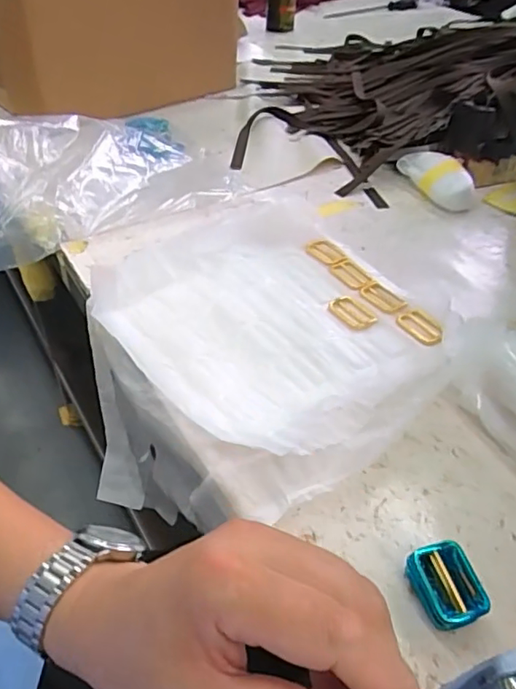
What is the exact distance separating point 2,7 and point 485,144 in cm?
68.5

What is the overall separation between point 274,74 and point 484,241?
25.30 inches

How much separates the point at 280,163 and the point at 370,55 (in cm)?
49.9

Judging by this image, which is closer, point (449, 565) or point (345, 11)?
point (449, 565)

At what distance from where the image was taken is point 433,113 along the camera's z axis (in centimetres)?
80.1

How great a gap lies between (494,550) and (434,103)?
2.238ft

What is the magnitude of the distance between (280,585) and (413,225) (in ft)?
1.83

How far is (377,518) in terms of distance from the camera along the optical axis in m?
0.37

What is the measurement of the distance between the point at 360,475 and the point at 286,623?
8.21 inches

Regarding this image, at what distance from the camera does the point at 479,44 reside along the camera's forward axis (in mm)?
961

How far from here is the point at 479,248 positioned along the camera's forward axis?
0.64 meters

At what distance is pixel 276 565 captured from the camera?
208mm

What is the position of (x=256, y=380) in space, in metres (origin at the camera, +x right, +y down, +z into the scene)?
(-0.001, 0.030, 0.447)

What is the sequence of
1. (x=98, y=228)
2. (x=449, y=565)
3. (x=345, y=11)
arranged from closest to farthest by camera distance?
(x=449, y=565) → (x=98, y=228) → (x=345, y=11)

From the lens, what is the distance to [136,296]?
1.735 ft

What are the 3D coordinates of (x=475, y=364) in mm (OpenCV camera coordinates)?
(164, 16, 419)

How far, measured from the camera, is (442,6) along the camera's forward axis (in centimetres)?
147.2

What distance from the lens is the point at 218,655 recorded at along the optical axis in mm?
202

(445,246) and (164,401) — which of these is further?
(445,246)

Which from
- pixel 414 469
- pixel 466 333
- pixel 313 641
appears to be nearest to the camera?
pixel 313 641

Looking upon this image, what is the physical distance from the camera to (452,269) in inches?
24.34

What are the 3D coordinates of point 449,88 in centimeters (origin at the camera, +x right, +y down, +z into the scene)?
(28.8, -38.4, 86.4)

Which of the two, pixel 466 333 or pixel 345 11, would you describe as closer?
pixel 466 333
